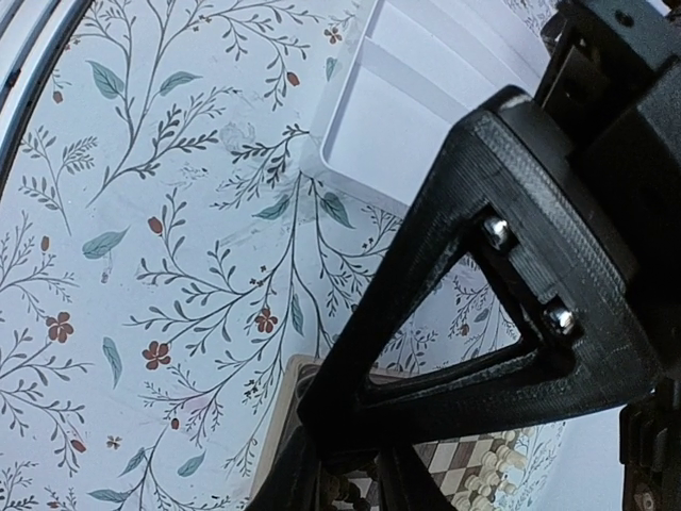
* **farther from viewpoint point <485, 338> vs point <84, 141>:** point <485, 338>
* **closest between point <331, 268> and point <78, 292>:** point <78, 292>
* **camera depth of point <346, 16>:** 10 inches
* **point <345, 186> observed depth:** 9 inches
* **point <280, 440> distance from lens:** 9 inches
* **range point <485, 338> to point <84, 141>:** 14 inches
